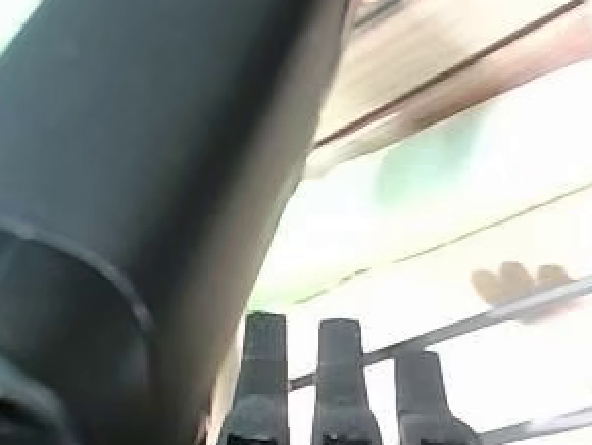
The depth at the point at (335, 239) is 422 millimeters.
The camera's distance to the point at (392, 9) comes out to 374 millimeters.
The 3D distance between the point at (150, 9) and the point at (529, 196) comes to 365 millimeters.
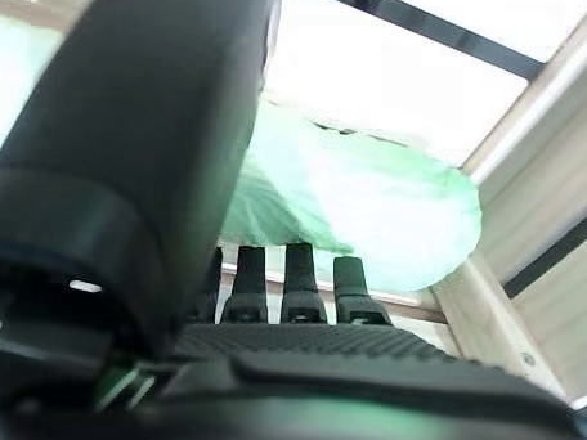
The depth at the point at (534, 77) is 226 millimeters.
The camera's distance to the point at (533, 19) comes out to 202 millimeters.
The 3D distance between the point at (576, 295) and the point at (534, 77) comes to 119 millimeters.
